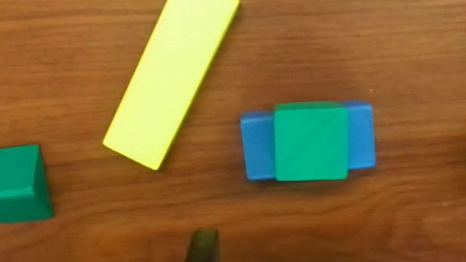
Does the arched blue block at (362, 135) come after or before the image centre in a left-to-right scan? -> After.
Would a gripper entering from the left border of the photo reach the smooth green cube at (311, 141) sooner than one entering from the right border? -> No.
